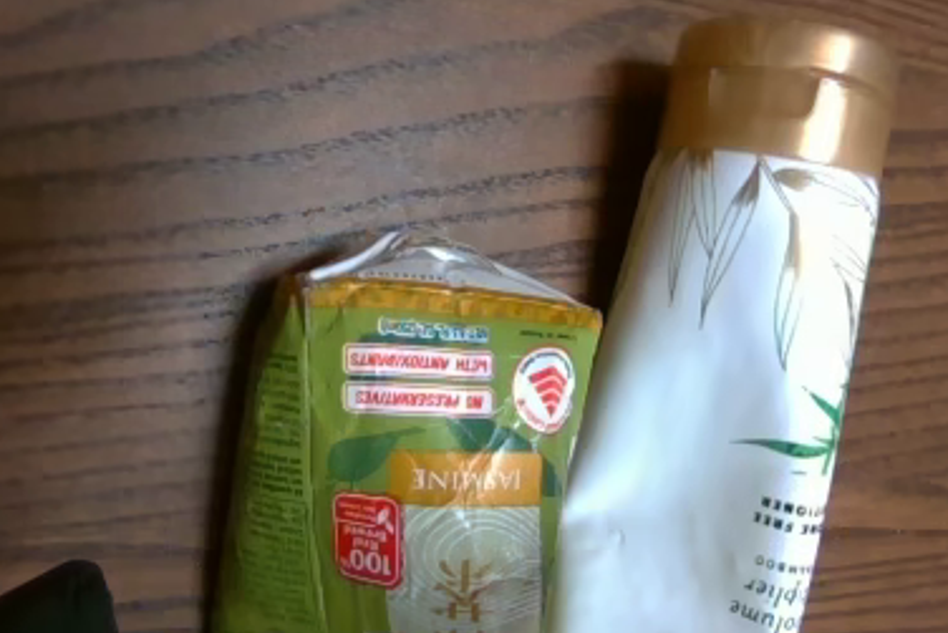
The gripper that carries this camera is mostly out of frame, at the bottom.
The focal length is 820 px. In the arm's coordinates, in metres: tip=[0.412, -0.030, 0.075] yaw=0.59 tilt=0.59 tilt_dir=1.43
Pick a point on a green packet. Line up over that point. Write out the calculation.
Green packet: at (429, 354)
Spot straight below the gripper: (425, 525)
Gap right in the picture ~ 0.002 m
Gap up in the picture ~ 0.028 m
Picture right, in the arm's axes = (cos(yaw), sin(yaw)) = (cos(0.59), sin(0.59)) = (0.831, 0.556)
Picture up, in the arm's axes = (-sin(yaw), cos(yaw)) = (-0.556, 0.831)
Move = gap right * picture right + gap up * picture up = 0.002 * (0.831, 0.556) + 0.028 * (-0.556, 0.831) = (-0.014, 0.024) m
Target = tip + move = (0.412, -0.030) + (-0.014, 0.024) = (0.398, -0.006) m
Distance to move = sqrt((-0.014)**2 + 0.024**2) = 0.028 m
Lined up to begin with (within 0.02 m)? 0.028 >= 0.02, so no
